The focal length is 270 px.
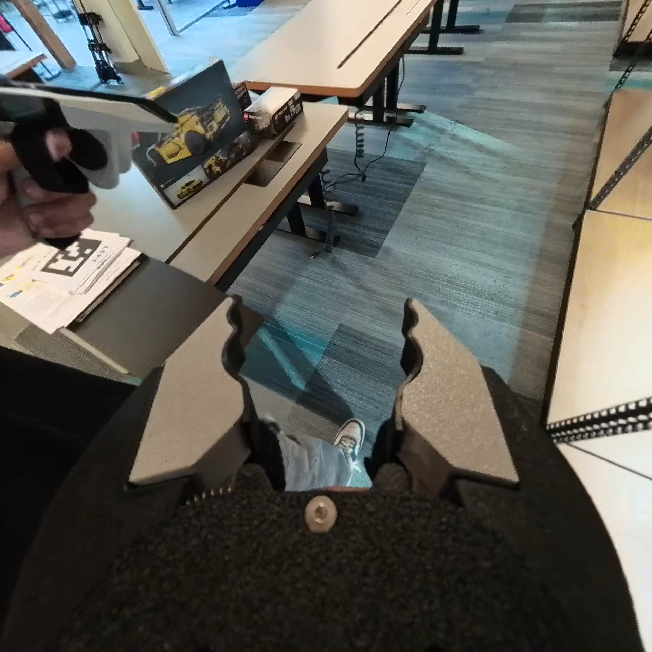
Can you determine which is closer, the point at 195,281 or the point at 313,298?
the point at 195,281

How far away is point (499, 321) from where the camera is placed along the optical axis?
1.30m

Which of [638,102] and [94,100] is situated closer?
[94,100]

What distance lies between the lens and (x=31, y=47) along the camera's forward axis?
390.8cm

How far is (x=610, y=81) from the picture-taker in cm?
203.0

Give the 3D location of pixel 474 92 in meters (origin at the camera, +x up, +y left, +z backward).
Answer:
(1.910, -1.217, -2.235)

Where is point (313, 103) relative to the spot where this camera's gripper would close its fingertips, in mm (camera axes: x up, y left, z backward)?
(906, 52, -982)

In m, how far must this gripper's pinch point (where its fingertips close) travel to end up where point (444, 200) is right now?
1.90

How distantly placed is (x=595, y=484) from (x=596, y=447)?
12.0cm

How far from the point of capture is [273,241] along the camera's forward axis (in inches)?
70.24

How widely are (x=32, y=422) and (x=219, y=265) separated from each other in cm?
59.4

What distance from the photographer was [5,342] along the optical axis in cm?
171.6

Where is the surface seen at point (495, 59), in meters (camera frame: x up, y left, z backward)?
(2.362, -1.507, -2.426)

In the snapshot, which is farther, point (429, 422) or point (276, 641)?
point (429, 422)

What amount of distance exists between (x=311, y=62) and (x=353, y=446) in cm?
173.4

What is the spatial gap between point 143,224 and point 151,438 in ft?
3.60

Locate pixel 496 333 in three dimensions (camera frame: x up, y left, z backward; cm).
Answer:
(-3.4, -79.8, -127.6)

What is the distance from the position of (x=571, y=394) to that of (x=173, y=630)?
138.8cm

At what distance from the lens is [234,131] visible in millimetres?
945

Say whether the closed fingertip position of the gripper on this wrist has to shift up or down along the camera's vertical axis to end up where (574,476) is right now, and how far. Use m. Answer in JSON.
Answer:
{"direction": "down", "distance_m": 0.048}

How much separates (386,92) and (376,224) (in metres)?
1.35

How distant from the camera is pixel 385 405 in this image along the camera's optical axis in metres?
1.20

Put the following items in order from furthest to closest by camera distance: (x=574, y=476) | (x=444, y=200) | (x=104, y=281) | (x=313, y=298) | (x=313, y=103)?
(x=444, y=200)
(x=313, y=298)
(x=313, y=103)
(x=104, y=281)
(x=574, y=476)

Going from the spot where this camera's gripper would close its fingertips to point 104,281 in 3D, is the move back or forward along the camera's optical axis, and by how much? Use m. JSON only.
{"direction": "forward", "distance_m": 0.661}

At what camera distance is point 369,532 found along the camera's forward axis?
47 millimetres

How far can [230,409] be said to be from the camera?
0.07m

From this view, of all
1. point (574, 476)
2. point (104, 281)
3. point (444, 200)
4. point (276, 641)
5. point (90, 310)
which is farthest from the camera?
point (444, 200)
